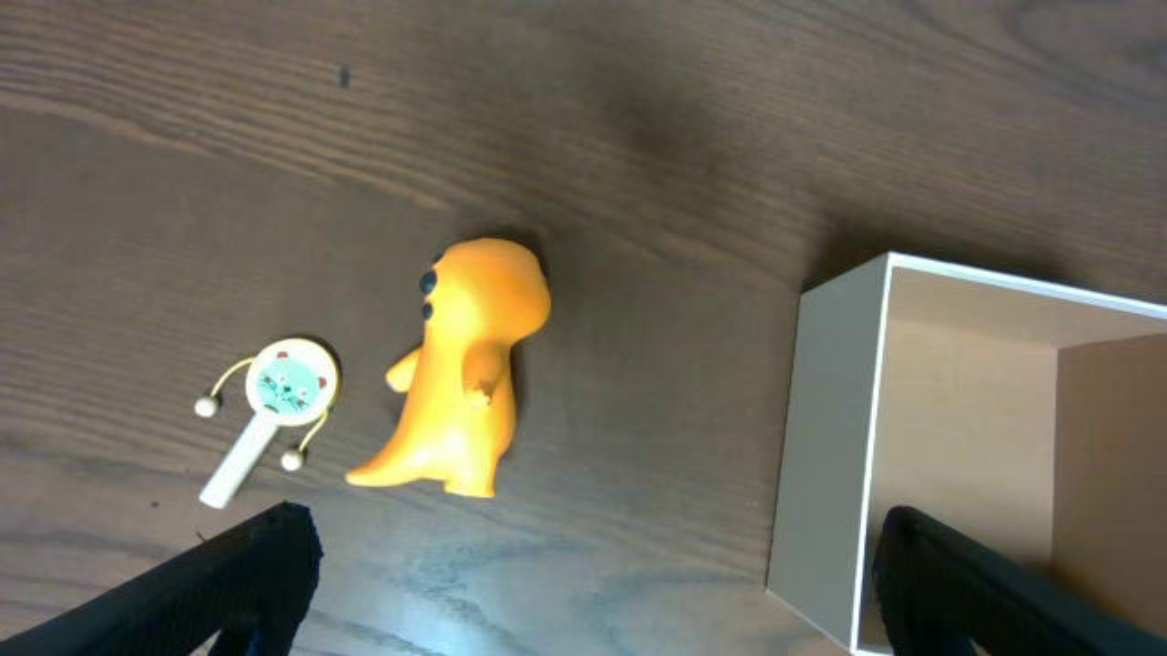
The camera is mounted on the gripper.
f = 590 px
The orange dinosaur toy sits 31 cm from the camera.
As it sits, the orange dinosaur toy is 8 cm tall.
